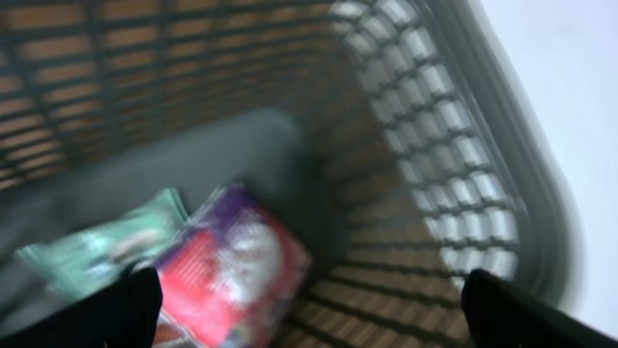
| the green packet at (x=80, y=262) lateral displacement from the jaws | 7.5 inches to the left. |
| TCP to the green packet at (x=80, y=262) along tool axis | 5.0 inches. |
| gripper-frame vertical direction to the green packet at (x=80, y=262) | Down. |
